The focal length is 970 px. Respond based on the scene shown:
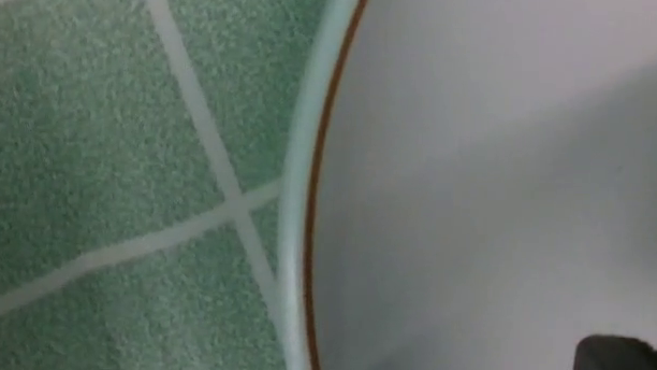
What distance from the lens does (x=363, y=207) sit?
0.132 meters

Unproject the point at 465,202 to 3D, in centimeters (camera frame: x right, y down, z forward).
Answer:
(2.0, 0.3, 14.1)

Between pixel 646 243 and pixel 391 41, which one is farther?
pixel 646 243

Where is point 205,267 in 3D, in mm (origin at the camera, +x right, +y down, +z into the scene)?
(-18, 12, 141)

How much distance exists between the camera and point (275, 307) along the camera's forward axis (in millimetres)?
145

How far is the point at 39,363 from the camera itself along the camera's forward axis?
13.7cm

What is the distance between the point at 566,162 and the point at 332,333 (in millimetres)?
44

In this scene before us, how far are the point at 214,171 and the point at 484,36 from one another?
42mm

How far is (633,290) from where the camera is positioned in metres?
0.155

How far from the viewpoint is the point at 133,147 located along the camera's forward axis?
0.440 ft

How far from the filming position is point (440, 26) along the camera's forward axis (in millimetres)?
131

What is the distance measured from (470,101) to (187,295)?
1.94 inches

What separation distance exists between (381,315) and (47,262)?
0.048 metres

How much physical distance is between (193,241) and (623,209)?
0.216ft

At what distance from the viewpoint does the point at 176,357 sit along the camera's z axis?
0.143m

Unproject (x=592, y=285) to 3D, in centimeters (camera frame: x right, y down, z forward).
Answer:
(4.1, 1.6, 15.3)

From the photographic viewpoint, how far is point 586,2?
0.140m

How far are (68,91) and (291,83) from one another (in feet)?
0.103

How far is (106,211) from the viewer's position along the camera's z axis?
13.6 cm
